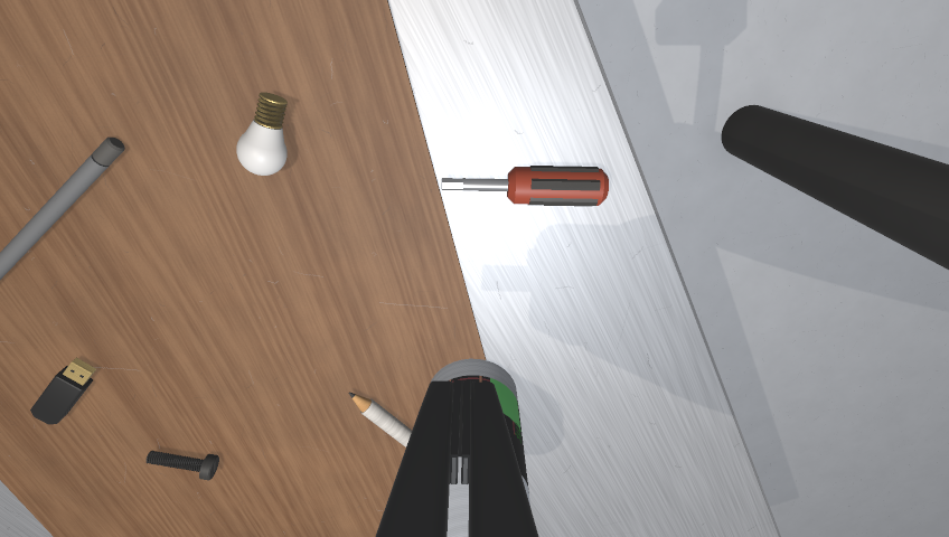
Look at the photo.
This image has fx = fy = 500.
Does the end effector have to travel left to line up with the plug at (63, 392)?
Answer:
Yes.
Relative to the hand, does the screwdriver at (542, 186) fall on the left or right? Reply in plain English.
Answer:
That's right.
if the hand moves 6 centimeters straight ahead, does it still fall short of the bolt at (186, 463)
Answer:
Yes.
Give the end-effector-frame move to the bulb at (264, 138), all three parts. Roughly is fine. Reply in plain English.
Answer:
To get to the bulb at (264, 138): 9 centimeters to the left, 5 centimeters up and 11 centimeters forward.
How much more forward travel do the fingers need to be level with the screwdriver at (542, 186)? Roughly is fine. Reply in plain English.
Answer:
Still 11 centimeters.
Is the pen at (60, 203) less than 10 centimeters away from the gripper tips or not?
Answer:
No.
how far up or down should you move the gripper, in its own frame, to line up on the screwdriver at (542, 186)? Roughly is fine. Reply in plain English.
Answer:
Move 3 centimeters up.
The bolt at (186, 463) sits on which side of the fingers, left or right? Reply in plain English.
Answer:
Going by the photo, left.
